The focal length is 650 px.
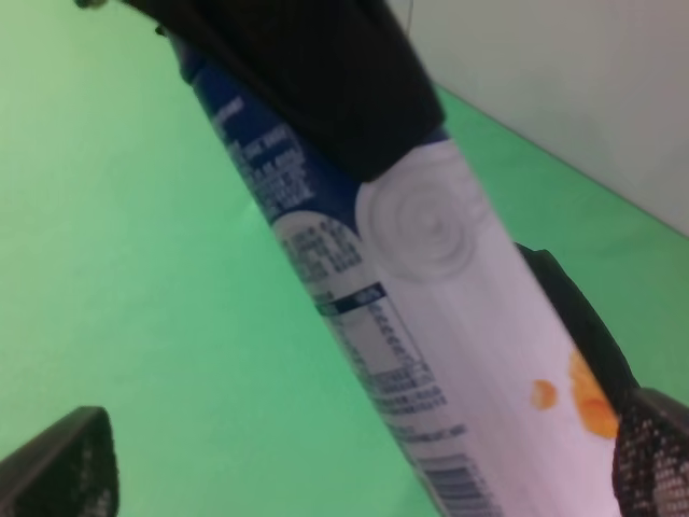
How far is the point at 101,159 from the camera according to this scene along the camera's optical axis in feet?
1.837

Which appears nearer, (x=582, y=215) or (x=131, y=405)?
(x=131, y=405)

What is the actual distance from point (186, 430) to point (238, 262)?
0.141 meters

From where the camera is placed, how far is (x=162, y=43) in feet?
2.195

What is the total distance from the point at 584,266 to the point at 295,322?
25.6 centimetres

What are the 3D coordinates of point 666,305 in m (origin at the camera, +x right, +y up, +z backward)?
(0.265, -0.038, -0.547)

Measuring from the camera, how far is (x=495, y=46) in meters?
0.595

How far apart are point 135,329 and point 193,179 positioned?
152 millimetres

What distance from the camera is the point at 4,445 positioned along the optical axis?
0.406m

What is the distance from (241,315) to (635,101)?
13.98 inches

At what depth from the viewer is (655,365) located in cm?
50.7

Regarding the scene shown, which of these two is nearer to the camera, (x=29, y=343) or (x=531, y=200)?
(x=29, y=343)

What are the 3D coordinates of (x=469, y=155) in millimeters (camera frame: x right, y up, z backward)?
(119, 100, -633)

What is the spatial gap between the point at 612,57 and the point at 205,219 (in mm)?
348

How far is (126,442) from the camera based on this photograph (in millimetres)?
414

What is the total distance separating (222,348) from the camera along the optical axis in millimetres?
464

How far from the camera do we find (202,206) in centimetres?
54.3

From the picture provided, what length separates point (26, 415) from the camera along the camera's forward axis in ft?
1.372

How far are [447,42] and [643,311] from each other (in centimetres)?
30.3

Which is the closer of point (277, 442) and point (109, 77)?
point (277, 442)

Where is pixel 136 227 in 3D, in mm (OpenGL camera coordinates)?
(-166, 25, -520)
